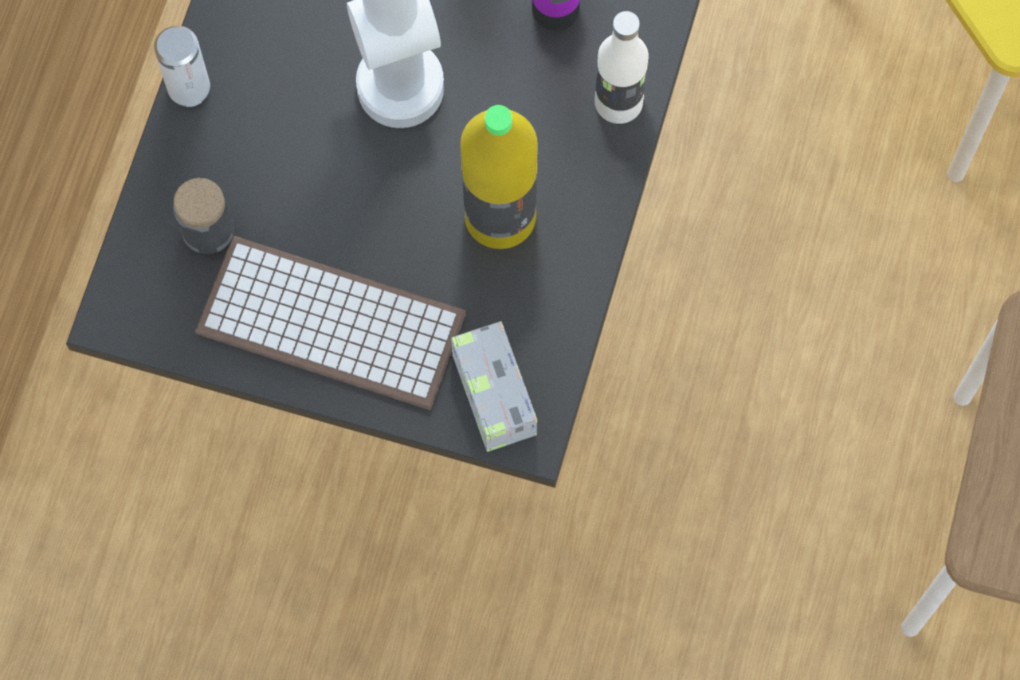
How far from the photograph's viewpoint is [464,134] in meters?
2.893

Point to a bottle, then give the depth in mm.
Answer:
(499, 177), 2880 mm

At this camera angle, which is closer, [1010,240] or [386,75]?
[386,75]

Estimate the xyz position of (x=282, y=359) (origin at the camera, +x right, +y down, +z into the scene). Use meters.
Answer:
(-0.274, 0.023, 3.050)

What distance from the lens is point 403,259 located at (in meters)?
3.101

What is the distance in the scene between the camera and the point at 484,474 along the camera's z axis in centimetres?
394.7

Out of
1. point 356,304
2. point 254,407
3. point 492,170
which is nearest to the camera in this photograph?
point 492,170

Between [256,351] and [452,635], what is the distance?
0.952 meters

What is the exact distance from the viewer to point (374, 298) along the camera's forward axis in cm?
306.8

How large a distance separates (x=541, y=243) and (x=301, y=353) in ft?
1.065

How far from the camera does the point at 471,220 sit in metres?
3.056

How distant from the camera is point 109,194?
161.02 inches

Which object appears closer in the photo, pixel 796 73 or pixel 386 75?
pixel 386 75

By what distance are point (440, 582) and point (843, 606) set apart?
0.619 m

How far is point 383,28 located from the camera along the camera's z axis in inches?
115.56

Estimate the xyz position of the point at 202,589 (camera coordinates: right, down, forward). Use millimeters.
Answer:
(-471, 383, 3893)

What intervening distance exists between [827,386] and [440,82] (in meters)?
1.107

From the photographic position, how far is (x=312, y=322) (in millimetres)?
3059
